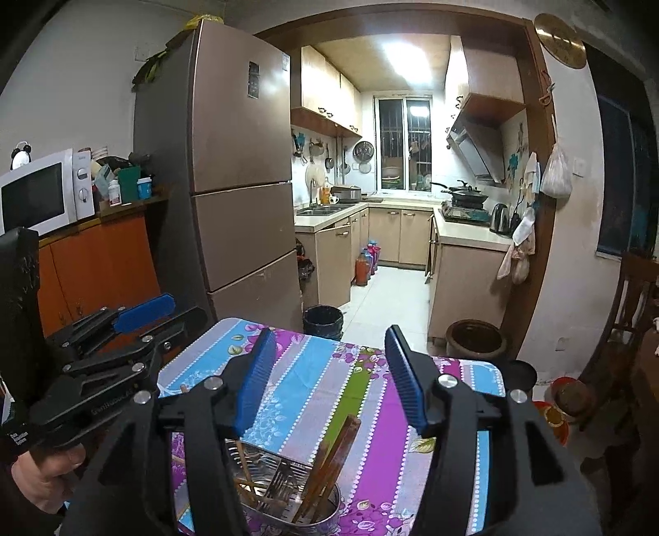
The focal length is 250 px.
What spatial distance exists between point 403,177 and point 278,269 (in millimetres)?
2665

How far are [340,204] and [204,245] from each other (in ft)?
7.124

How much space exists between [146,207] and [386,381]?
0.975 m

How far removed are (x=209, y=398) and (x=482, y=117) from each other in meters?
2.141

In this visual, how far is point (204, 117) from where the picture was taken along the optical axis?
641 mm

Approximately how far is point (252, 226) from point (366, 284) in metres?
1.833

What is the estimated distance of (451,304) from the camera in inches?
58.62

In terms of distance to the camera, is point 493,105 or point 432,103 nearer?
point 493,105

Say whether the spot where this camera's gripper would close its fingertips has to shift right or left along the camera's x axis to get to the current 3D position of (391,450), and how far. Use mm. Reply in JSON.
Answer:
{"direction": "right", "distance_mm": 98}

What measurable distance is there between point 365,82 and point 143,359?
131.37 inches

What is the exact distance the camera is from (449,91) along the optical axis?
1739mm

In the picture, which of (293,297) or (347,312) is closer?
(293,297)

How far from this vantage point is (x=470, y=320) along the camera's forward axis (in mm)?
1419

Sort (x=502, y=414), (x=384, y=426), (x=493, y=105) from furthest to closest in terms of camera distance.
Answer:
(x=493, y=105)
(x=384, y=426)
(x=502, y=414)

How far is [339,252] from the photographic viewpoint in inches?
75.36

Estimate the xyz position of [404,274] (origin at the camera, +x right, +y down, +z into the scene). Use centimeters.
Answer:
(86.3, 2.3, 287.3)

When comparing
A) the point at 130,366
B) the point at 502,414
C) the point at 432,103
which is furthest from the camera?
the point at 432,103

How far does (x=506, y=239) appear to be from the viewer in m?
1.312

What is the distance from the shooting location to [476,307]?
4.686 feet

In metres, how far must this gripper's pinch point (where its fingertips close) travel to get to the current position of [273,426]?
0.366

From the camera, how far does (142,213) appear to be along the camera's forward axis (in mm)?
736

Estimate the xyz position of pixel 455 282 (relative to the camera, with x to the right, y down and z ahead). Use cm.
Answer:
(76.3, 6.0, 141.9)

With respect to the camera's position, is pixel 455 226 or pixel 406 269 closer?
pixel 455 226

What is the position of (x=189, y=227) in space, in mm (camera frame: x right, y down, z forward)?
(-491, -158, 773)

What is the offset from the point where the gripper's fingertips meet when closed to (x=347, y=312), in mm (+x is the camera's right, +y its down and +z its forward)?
(144, 303, 2009)

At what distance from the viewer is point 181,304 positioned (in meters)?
0.981

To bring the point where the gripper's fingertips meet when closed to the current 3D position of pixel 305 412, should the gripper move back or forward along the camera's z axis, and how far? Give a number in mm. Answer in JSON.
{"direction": "forward", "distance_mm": 289}
